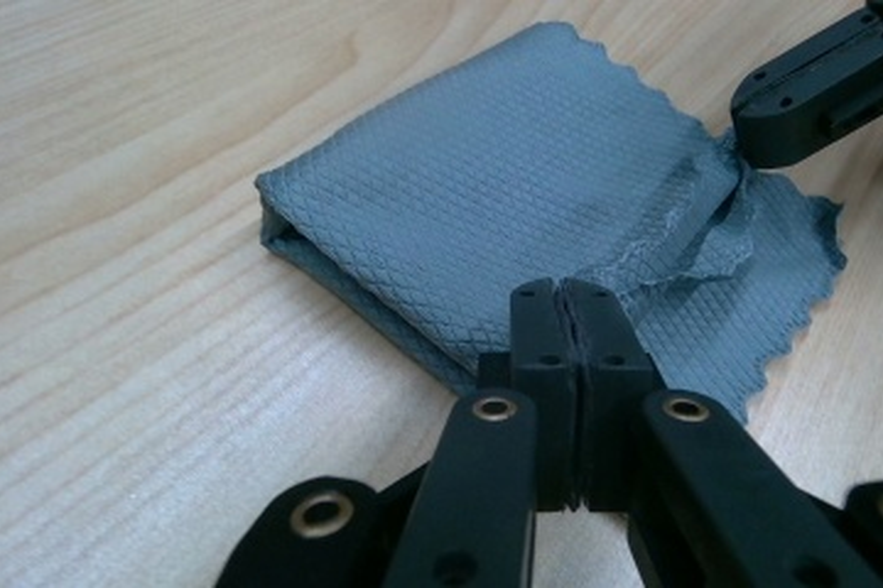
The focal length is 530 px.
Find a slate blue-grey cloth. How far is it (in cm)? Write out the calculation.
Position in the image: (528, 172)
Edges: (370, 111), (764, 379)
Span in the image = √((764 - 370)² + (379 - 111)²) = 477 px
True span ≈ 11.0 cm
Distance = focal length × true span / span in the image = 530 × 11.0 / 477 = 12.2 cm
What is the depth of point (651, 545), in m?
0.069
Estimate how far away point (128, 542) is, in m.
0.096
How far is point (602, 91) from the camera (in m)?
0.163
